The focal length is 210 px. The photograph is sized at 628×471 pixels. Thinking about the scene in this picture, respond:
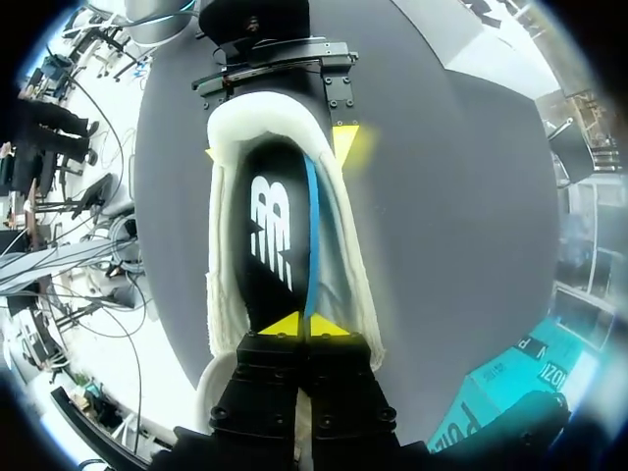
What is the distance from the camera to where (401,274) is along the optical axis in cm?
18.4

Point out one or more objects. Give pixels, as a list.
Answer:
- black insole (270, 221)

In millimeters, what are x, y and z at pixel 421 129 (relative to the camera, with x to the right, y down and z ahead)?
(116, -110, 166)

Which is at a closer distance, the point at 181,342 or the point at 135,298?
the point at 181,342

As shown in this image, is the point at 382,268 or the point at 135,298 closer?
the point at 382,268

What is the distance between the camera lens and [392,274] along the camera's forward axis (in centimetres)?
18.4

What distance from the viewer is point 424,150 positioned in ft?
0.553

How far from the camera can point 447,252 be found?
17.9 centimetres

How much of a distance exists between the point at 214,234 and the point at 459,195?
0.743 ft

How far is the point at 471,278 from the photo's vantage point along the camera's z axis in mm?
181

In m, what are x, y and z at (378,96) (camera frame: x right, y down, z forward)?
(0.071, -0.142, 0.164)

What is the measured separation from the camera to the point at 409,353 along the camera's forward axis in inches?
7.65

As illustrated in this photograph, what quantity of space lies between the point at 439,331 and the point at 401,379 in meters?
0.080

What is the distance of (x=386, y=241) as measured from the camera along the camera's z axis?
18.1cm

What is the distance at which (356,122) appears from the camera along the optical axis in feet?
0.427

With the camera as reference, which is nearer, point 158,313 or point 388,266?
point 388,266

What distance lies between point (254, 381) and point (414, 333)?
0.197 m

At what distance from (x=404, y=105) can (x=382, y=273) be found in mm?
173
